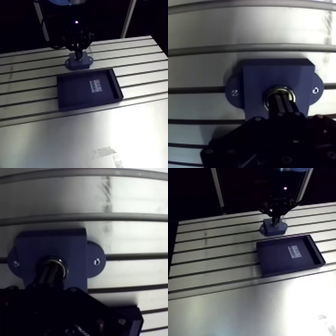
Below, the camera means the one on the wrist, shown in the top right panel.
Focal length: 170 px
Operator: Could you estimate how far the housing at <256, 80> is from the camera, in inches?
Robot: Around 6.9 inches.
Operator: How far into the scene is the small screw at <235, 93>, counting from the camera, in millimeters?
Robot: Around 197 millimeters.
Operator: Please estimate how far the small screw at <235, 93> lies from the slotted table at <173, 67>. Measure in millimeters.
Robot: Around 81 millimeters.
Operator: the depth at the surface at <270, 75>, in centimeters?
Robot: It's about 17.4 centimeters away.
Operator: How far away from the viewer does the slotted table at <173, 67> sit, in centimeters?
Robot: I'd say 19.1 centimeters.
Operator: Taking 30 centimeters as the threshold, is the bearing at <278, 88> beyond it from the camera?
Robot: no
